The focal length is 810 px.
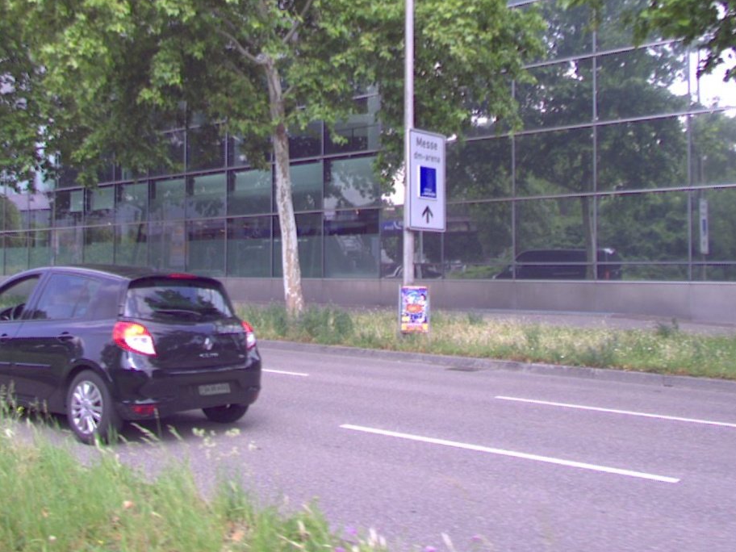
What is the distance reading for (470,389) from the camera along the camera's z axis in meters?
11.5

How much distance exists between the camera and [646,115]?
2748 centimetres

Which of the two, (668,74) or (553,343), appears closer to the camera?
(553,343)

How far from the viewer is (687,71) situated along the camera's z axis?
27.4m

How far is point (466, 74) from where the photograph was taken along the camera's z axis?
16298 mm

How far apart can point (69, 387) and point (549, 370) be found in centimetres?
853

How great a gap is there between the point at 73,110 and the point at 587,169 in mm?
20788

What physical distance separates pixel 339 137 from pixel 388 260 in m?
30.9

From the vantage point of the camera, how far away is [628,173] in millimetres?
32349

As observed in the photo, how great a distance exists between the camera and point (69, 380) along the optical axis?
21.5 ft

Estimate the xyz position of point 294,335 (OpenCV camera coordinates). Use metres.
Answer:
(-0.47, 0.37, 5.11)

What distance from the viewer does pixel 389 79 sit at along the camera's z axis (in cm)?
1641

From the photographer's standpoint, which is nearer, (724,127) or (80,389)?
(80,389)

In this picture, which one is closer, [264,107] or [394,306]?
[264,107]

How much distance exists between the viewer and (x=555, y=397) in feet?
35.7

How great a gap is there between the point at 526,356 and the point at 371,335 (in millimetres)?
9189

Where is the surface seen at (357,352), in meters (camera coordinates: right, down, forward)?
(-0.07, 0.45, 4.93)

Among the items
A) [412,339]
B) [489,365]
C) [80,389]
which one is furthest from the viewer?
[489,365]

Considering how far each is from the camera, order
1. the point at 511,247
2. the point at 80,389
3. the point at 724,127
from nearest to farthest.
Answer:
the point at 80,389 → the point at 724,127 → the point at 511,247

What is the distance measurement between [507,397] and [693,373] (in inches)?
123

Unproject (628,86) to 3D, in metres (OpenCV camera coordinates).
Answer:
(8.69, -6.20, 27.77)

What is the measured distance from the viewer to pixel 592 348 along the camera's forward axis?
14528 mm

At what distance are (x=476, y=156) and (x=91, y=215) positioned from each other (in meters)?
35.6
